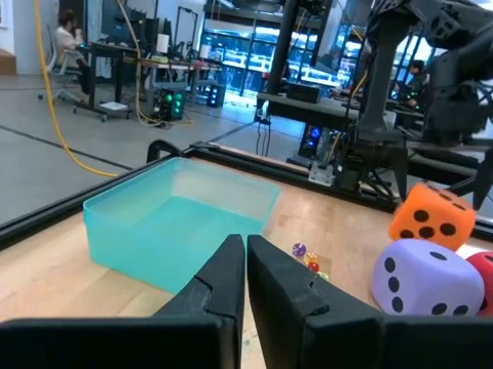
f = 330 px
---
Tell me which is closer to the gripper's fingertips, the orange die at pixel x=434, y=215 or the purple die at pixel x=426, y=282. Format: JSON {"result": "purple die"}
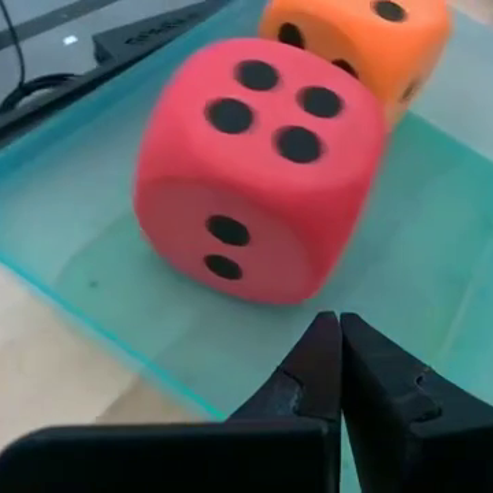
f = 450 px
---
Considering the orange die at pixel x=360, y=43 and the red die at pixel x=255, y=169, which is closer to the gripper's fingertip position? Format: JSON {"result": "red die"}
